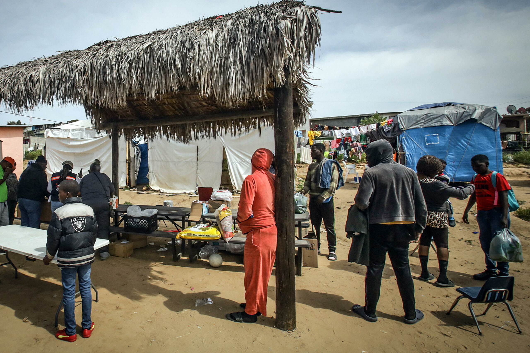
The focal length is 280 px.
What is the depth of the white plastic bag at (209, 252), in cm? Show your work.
Endpoints: (199, 257), (216, 247)
Physical size: about 33.3 cm
Apparent size = sqrt((216 - 199)^2 + (257 - 247)^2) = 20 px
Depth = focal length * physical size / apparent size = 280 * 33.3 / 20 = 466.2 cm
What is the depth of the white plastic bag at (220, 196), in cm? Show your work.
Endpoints: (210, 196), (232, 198)
Physical size: about 34.8 cm
Apparent size = sqrt((232 - 210)^2 + (198 - 196)^2) = 22 px
Depth = focal length * physical size / apparent size = 280 * 34.8 / 22 = 442.9 cm
